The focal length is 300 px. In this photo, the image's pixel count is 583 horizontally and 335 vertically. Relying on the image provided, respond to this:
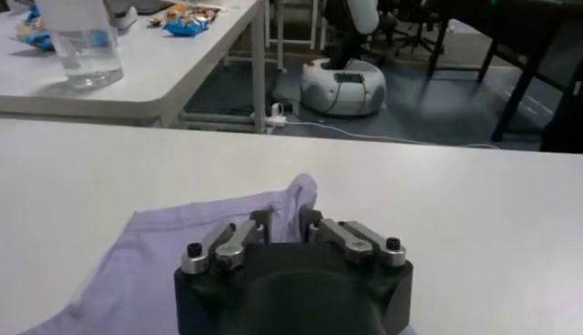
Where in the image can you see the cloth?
(291, 205)

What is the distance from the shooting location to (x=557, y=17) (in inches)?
58.13
